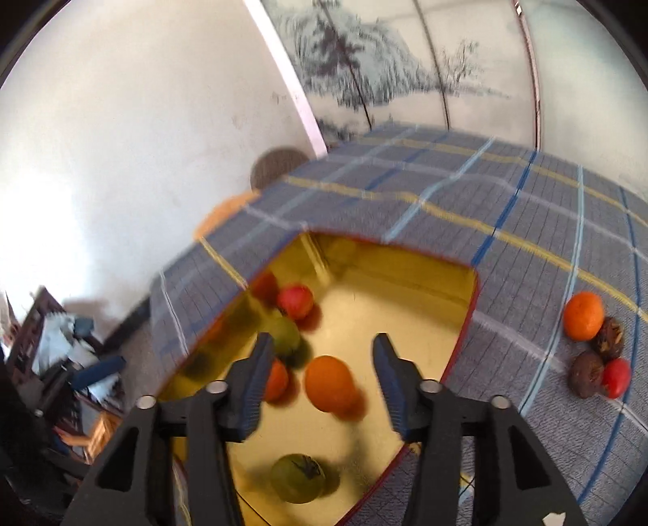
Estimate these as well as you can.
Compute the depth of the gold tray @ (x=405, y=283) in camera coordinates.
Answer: 21.5 cm
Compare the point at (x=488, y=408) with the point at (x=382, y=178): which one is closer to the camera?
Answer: the point at (x=488, y=408)
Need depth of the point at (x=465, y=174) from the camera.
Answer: 31.1 cm
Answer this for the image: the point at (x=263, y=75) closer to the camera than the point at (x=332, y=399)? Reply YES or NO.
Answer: NO
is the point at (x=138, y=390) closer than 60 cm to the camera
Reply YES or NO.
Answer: NO
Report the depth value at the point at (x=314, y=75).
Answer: 115.8 cm
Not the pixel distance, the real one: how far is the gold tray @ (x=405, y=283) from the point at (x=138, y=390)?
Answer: 158.3 cm
